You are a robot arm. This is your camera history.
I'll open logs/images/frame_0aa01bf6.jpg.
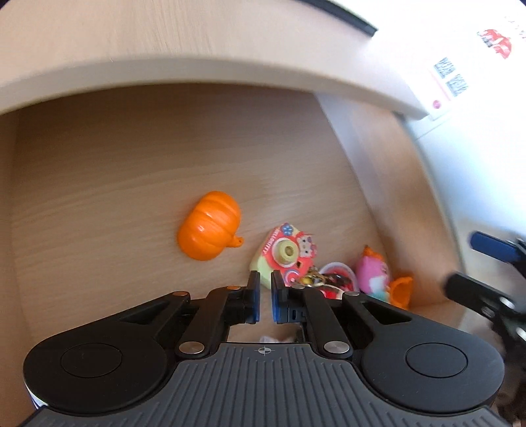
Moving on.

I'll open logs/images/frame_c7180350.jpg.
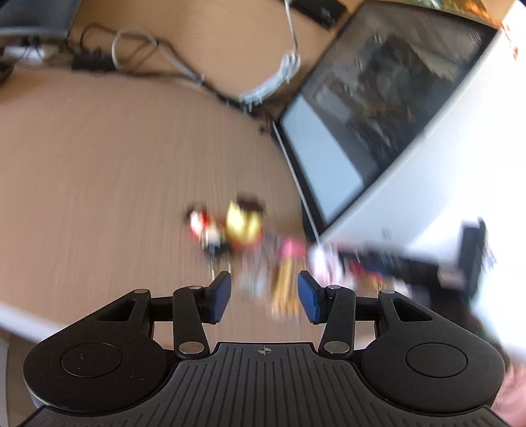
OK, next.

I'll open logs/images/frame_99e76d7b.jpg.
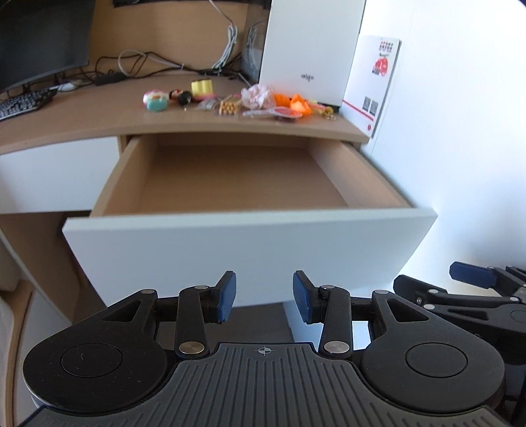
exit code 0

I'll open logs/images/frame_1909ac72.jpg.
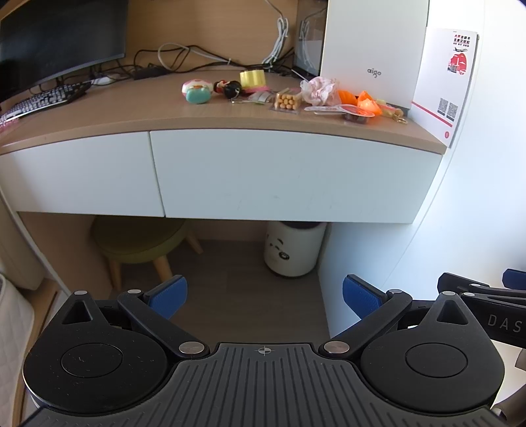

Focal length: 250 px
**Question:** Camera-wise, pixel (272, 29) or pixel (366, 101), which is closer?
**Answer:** In this photo, of pixel (272, 29) and pixel (366, 101), the one closer to the camera is pixel (366, 101).

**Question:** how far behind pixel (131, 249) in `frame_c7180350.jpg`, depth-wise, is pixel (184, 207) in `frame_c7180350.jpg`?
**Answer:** The depth of pixel (184, 207) in `frame_c7180350.jpg` minus the depth of pixel (131, 249) in `frame_c7180350.jpg` comes out to 7.4 cm.

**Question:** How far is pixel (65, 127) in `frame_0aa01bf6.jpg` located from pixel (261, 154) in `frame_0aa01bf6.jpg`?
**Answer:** The actual distance between pixel (65, 127) in `frame_0aa01bf6.jpg` and pixel (261, 154) in `frame_0aa01bf6.jpg` is close to 20.3 cm.

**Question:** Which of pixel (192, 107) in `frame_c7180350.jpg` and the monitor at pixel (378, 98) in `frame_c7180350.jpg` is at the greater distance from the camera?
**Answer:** Between pixel (192, 107) in `frame_c7180350.jpg` and the monitor at pixel (378, 98) in `frame_c7180350.jpg`, the more distant from the lens is pixel (192, 107) in `frame_c7180350.jpg`.

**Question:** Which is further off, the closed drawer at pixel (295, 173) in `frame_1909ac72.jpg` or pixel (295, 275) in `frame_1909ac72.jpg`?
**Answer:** Given the closed drawer at pixel (295, 173) in `frame_1909ac72.jpg` and pixel (295, 275) in `frame_1909ac72.jpg`, the farther one from the lens is pixel (295, 275) in `frame_1909ac72.jpg`.

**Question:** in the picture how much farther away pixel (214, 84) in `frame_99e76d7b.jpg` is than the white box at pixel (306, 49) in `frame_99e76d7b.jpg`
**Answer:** Pixel (214, 84) in `frame_99e76d7b.jpg` is farther from the camera than the white box at pixel (306, 49) in `frame_99e76d7b.jpg` by 22.0 cm.

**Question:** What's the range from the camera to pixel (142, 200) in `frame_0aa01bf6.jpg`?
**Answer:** From where the picture was taken, pixel (142, 200) in `frame_0aa01bf6.jpg` is about 18.2 cm away.

